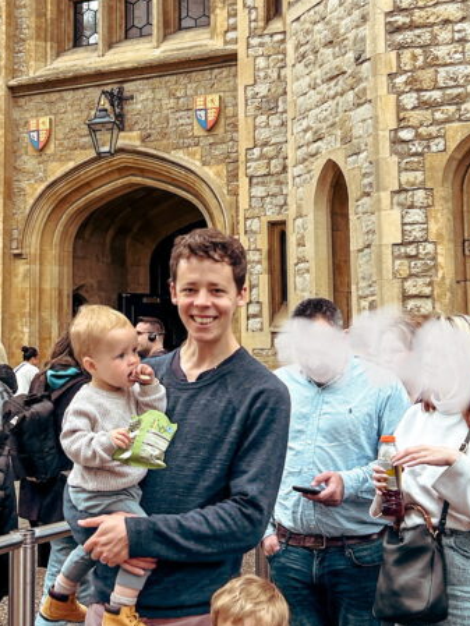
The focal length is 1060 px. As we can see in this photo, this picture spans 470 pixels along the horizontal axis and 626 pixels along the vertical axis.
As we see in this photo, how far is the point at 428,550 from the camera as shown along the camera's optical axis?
3.12 meters

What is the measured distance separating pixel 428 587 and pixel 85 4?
11543mm

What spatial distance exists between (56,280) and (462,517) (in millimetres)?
10320

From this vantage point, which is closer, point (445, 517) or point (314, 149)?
point (445, 517)

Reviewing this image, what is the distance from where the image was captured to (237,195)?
11.7 meters

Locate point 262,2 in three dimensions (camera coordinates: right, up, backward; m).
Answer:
(0.31, 3.40, -11.44)

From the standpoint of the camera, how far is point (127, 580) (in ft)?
8.11

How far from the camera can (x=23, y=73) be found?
42.4 feet

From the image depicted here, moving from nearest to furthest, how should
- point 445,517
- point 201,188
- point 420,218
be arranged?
point 445,517, point 420,218, point 201,188

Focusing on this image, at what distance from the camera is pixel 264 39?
11.4 m

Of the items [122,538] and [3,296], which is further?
[3,296]

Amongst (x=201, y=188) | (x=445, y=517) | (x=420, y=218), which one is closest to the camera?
(x=445, y=517)

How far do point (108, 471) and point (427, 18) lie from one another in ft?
22.6

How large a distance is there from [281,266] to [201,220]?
3.37m

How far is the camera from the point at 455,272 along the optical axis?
8563mm

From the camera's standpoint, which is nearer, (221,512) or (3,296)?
(221,512)

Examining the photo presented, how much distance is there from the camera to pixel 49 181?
12.7 metres

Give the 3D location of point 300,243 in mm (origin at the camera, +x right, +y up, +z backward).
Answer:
(610, 666, -10072)

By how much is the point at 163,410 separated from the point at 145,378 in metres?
0.10

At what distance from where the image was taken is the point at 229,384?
2.58 meters

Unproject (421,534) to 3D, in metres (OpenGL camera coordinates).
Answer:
(0.53, -0.63, -3.14)

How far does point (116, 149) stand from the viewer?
12.4m

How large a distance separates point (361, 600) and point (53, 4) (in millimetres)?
10939
